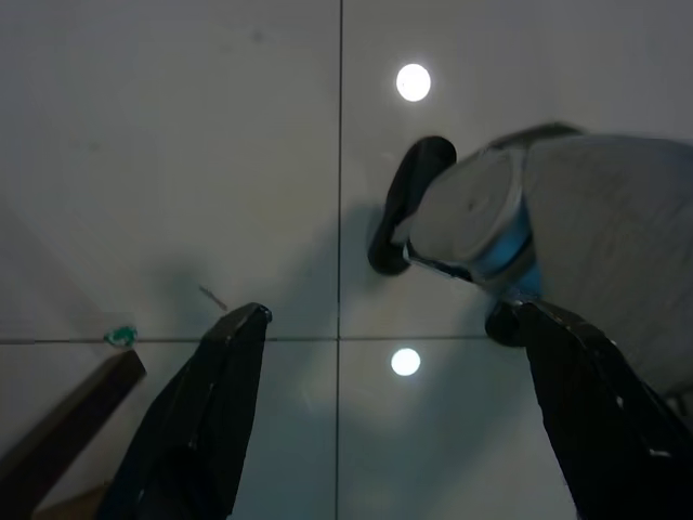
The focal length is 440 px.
the tiny green scrap at column 119, row 334 camera distance (meters):
0.573
the point at column 597, row 377 distance from lens (meters):
0.078
the point at column 205, row 379 ↔ the tiny green scrap at column 119, row 334 distance (meters):
0.573
foreground pick, the point at column 352, row 83 vs the point at column 556, row 150:
point at column 556, row 150
the point at column 363, row 203 depth (meters):
0.577
